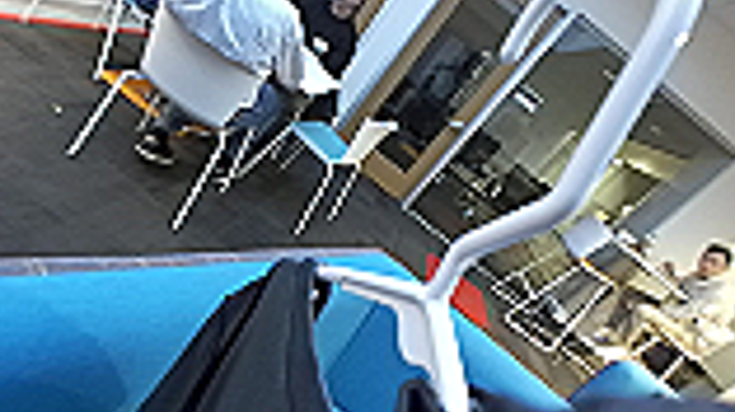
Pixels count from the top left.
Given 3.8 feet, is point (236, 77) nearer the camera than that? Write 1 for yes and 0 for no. 0
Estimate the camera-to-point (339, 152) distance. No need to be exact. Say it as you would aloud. eight feet
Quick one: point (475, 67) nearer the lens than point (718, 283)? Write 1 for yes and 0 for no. 0
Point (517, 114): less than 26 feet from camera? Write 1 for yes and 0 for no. 1
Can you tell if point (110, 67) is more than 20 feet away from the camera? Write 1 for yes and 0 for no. 0
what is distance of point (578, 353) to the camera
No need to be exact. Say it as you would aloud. eleven feet
